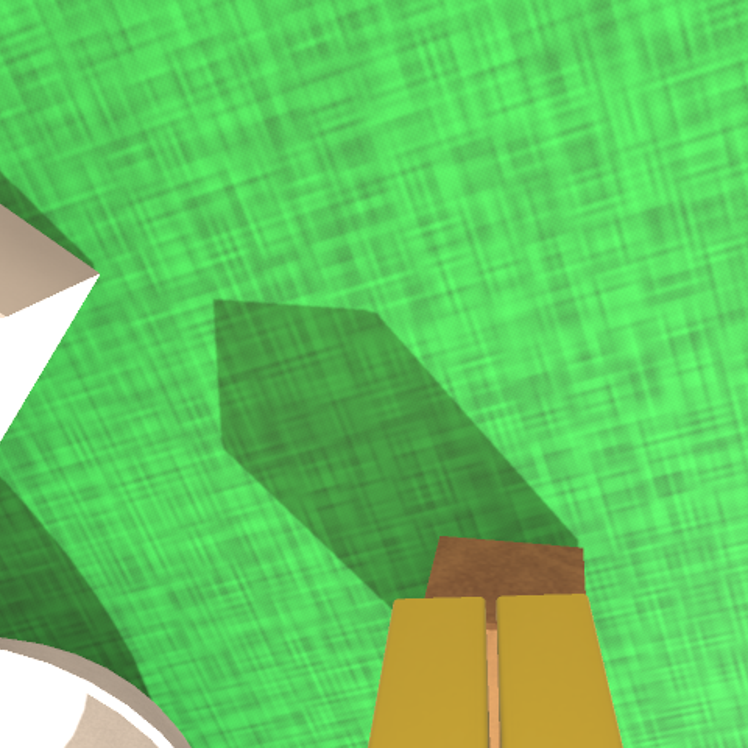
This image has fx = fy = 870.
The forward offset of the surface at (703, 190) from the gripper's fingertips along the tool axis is 10.1 centimetres.
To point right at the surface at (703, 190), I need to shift 4.2 centimetres right and 2.3 centimetres up.
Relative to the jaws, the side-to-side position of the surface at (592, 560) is 2.5 centimetres right.
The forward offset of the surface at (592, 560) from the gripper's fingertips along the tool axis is 9.2 centimetres.
